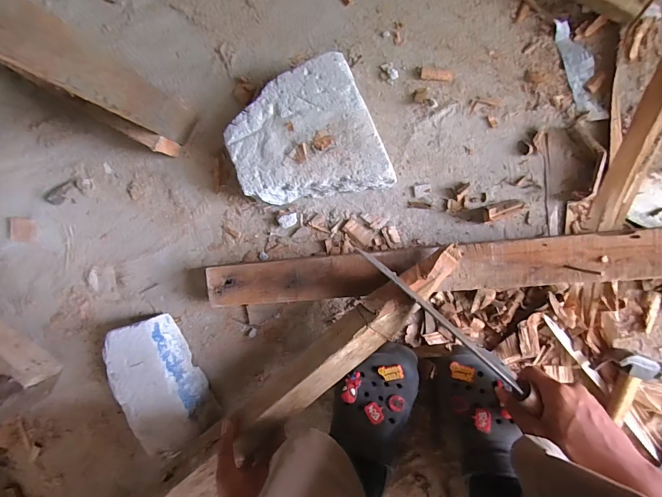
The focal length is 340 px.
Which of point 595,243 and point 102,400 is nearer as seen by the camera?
point 595,243

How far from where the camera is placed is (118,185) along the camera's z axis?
0.583 metres

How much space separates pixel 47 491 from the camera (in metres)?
0.642

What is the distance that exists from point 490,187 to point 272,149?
31.0 centimetres

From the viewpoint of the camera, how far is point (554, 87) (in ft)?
1.529

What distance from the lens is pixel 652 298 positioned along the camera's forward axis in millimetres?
451

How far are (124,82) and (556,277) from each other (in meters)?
0.578

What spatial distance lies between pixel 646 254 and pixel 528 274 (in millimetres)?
134

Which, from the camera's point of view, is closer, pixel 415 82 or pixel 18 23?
pixel 18 23

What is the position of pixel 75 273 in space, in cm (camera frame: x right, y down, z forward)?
(-44.9, 4.4, 60.4)

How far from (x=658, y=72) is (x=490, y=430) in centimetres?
47.8

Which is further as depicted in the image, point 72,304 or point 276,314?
point 72,304

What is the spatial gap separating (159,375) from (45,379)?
0.252m

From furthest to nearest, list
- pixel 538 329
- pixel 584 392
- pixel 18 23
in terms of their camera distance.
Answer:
pixel 538 329 → pixel 584 392 → pixel 18 23

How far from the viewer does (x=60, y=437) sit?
0.624 metres

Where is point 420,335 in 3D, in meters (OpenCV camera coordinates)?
(0.130, 0.126, 0.501)

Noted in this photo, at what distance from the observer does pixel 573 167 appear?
46.0 cm

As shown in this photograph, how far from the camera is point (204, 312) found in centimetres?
56.7

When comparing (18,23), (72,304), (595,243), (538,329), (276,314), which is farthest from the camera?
(72,304)

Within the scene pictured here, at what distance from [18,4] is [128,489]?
675 mm

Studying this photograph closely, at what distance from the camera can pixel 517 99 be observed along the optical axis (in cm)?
47.5

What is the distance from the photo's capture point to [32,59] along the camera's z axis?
1.028 ft

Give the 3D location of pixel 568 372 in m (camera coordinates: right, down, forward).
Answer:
(0.321, 0.167, 0.468)
